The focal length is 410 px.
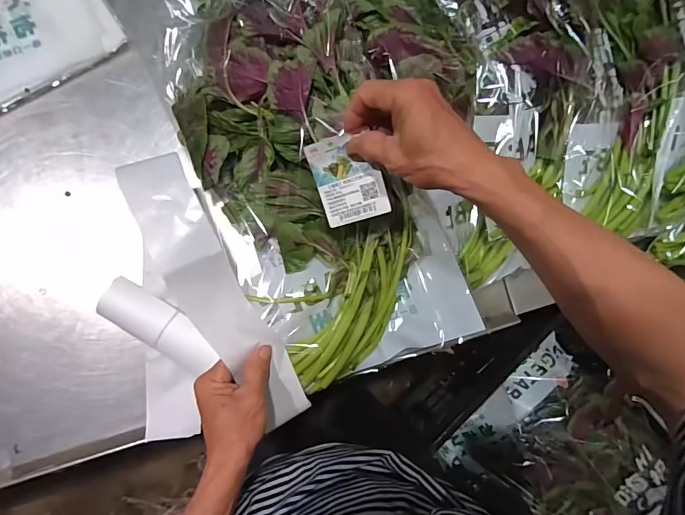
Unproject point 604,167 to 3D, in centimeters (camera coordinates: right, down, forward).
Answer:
(32.2, -11.0, 49.8)

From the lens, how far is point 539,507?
2.318 feet

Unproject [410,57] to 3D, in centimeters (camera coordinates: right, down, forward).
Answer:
(7.4, -21.6, 43.9)

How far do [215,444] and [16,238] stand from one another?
35.3 centimetres

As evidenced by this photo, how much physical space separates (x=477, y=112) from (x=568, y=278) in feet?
0.947

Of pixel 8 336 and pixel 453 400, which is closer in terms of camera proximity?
pixel 8 336

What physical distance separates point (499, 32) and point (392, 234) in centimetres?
27.5

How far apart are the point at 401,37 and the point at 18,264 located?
1.694 ft

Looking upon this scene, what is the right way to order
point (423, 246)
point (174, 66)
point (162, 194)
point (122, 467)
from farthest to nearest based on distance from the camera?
1. point (122, 467)
2. point (174, 66)
3. point (423, 246)
4. point (162, 194)

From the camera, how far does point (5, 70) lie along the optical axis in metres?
0.484

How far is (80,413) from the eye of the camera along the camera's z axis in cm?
47.1

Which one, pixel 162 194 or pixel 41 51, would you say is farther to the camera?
pixel 41 51

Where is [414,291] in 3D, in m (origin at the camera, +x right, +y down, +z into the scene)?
(0.081, 0.038, 0.455)

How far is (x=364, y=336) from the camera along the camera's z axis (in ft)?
1.456

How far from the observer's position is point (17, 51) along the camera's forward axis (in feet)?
1.609

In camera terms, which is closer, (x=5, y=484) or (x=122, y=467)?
(x=5, y=484)

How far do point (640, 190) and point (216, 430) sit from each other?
1.777 feet

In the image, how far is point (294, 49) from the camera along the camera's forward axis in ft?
1.401

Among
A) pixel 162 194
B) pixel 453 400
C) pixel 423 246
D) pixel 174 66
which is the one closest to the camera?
pixel 162 194

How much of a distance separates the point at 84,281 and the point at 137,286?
0.204ft

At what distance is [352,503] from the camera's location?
0.357 metres

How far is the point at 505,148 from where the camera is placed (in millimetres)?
495

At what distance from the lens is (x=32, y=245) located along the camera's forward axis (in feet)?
1.586
